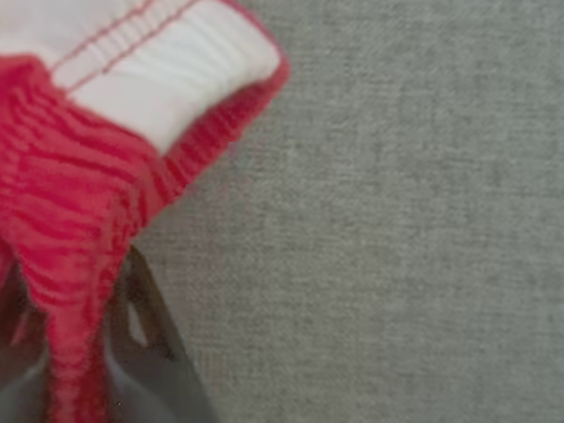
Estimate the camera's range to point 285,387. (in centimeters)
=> Approximately 11.8 centimeters
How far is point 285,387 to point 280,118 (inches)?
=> Approximately 1.8 inches
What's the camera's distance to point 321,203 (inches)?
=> Approximately 4.7 inches
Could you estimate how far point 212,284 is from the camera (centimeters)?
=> Approximately 11.5 centimeters
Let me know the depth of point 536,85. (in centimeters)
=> Approximately 12.6 centimeters
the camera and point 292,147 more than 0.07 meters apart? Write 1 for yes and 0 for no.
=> 1
